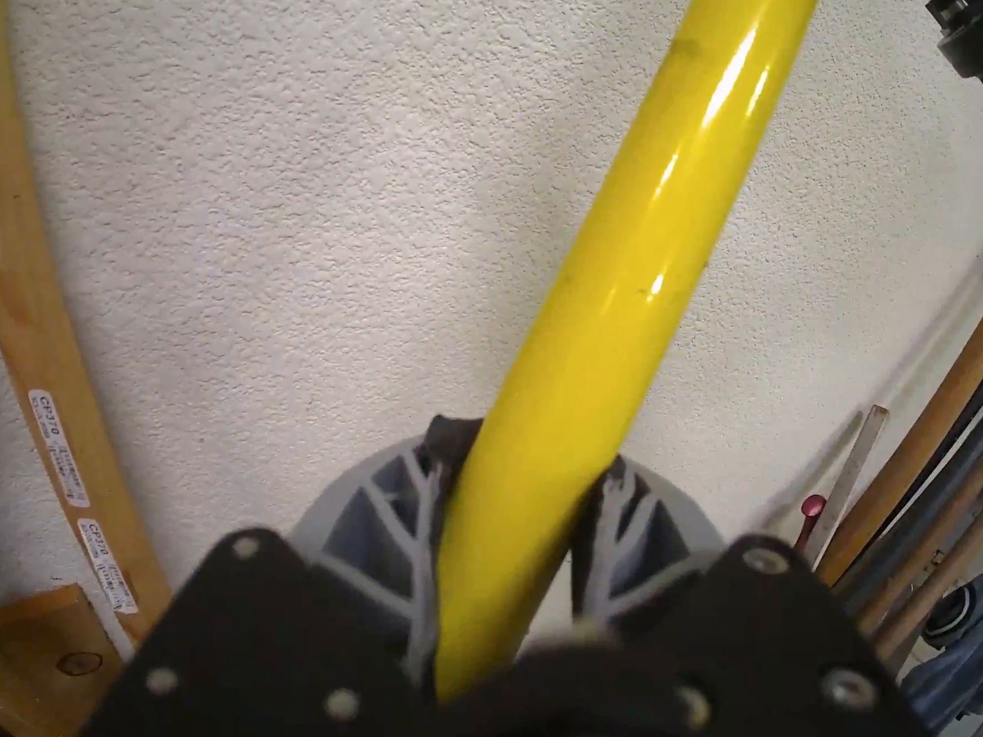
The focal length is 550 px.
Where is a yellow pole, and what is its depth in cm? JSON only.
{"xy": [562, 414], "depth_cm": 10.5}
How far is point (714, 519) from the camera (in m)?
0.559
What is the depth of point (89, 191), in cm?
21.1
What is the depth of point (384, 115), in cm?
24.7
